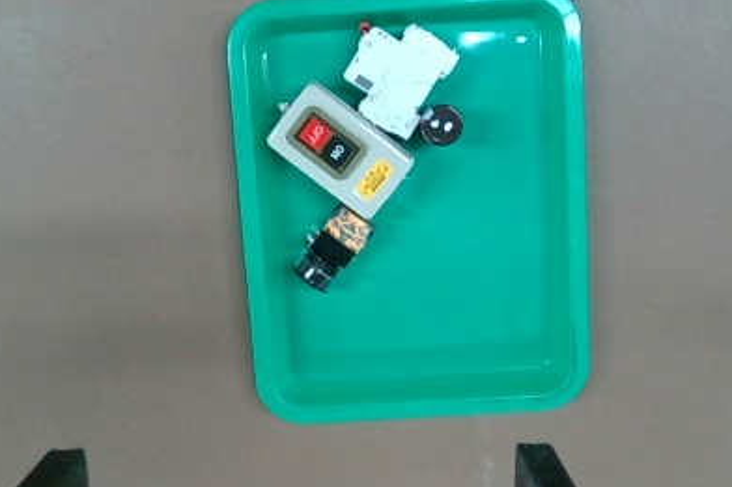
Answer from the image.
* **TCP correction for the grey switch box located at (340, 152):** right 0.2 cm, then up 5.6 cm
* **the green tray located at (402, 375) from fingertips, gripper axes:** right 5.2 cm, then down 13.1 cm, then forward 42.3 cm
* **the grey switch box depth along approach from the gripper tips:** 36.7 cm
